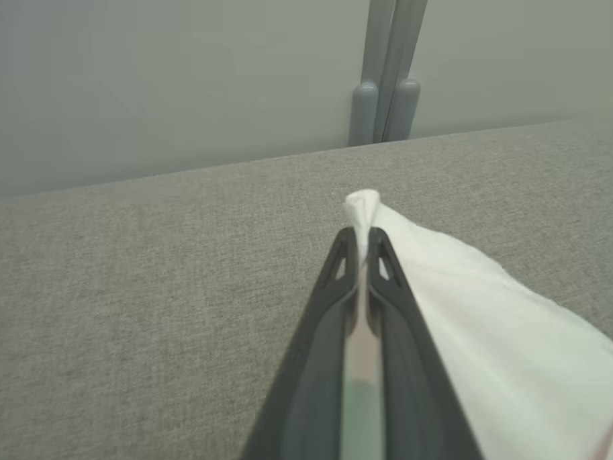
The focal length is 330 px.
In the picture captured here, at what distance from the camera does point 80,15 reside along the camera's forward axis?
0.352 m

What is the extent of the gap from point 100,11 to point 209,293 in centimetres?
36.5

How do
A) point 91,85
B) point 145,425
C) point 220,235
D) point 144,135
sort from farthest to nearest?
point 144,135 > point 91,85 > point 220,235 > point 145,425

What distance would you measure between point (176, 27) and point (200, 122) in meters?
0.128

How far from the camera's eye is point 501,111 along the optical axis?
1.796 ft

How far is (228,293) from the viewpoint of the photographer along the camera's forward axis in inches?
5.91

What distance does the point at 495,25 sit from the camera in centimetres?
41.7

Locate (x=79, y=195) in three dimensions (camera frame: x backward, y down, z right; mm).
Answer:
(-194, -19, -123)

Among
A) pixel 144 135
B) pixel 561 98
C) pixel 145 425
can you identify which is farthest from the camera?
pixel 561 98

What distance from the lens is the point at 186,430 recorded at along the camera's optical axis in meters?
0.120

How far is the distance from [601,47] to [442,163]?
1.781 feet

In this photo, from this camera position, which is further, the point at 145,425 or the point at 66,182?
the point at 66,182

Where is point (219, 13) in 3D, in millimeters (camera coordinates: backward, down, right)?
(-370, -240, -96)

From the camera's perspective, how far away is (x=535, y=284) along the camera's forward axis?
5.82 inches

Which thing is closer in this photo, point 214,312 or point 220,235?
point 214,312

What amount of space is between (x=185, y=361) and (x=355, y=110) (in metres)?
0.452

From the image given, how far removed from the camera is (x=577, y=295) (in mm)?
144

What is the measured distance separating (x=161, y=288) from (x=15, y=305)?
5.9 cm

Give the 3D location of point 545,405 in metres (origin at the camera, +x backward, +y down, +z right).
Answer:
(-0.116, 0.069, 0.093)

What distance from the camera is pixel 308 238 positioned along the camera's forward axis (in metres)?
0.168

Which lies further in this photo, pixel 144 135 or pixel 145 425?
pixel 144 135

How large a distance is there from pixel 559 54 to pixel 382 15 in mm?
323

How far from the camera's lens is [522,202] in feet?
0.597
